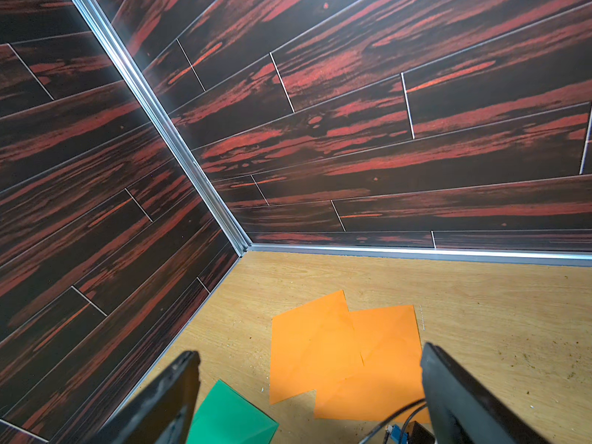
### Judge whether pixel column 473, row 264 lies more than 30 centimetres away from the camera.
Yes.

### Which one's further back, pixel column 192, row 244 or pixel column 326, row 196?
pixel column 192, row 244

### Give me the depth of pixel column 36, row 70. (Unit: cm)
59.0

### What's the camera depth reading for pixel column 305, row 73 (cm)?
48.0

